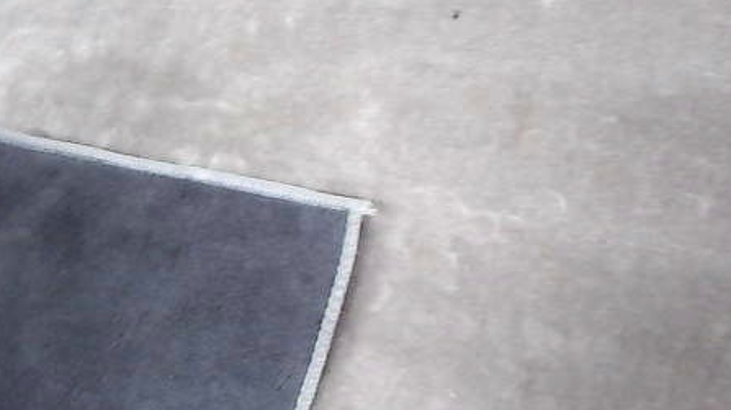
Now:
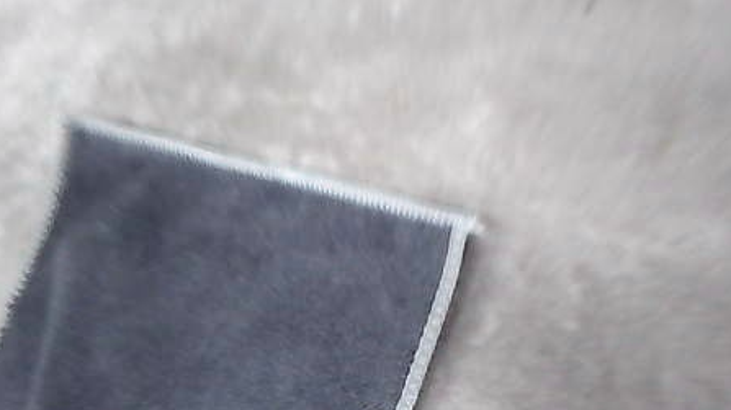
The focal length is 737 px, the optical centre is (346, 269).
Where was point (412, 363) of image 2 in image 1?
[320, 330]
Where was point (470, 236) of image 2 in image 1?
[364, 218]
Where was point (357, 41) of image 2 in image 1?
[256, 51]
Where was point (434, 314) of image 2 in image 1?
[337, 287]
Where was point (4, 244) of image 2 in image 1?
out of view
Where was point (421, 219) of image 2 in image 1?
[321, 206]
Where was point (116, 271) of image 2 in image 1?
[39, 272]
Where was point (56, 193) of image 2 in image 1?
out of view
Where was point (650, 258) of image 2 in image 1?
[511, 227]
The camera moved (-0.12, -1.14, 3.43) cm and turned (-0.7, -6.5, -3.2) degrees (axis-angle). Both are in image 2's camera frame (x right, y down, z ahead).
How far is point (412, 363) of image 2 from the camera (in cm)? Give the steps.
Same point in image 1: (320, 330)
Lens distortion: small
With the camera's turn undone = (320, 330) rotated by (0.7, 6.5, 3.2) degrees = (401, 322)
Parallax in y = 322 - 363 = -41 px
Pixels from centre = 322 - 269 = 53 px
Depth = (focal length * move down - pixels from centre * move ahead) / parallax = (737 * (-1.14) - 53 * 3.43) / (-41) = (-840.18 - 181.79) / (-41) = -1021.97 / (-41) = 24.9 cm
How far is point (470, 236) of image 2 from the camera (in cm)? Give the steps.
Same point in image 1: (364, 218)
Lens distortion: small
With the camera's turn undone = (364, 218) rotated by (0.7, 6.5, 3.2) degrees = (451, 212)
Parallax in y = 212 - 236 = -24 px
Pixels from centre = 212 - 269 = -57 px
Depth = (focal length * move down - pixels from centre * move ahead) / parallax = (737 * (-1.14) - (-57) * 3.43) / (-24) = (-840.18 - (-195.51)) / (-24) = -644.67 / (-24) = 26.9 cm
